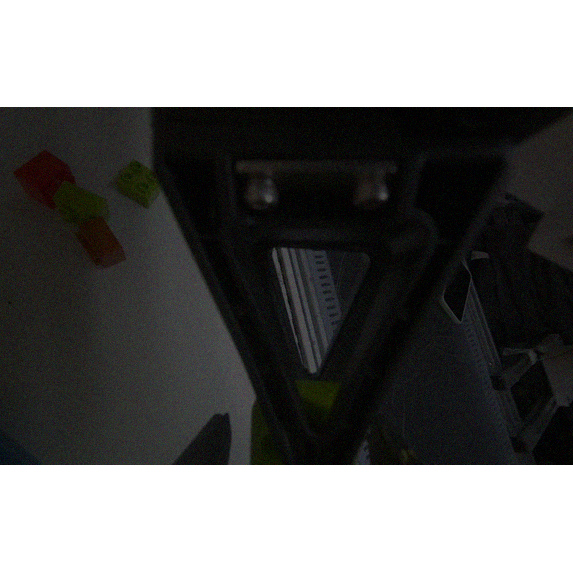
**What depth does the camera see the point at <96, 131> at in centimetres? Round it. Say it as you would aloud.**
twenty-seven centimetres

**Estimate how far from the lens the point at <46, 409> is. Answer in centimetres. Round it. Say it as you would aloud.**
twenty centimetres

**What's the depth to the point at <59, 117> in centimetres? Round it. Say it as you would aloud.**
twenty-six centimetres

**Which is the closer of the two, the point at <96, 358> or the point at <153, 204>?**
the point at <96, 358>

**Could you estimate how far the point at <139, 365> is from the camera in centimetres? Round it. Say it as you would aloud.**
twenty-four centimetres

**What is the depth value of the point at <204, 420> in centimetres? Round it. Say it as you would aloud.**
twenty-five centimetres

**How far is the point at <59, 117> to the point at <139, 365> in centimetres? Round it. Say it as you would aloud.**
twenty-five centimetres

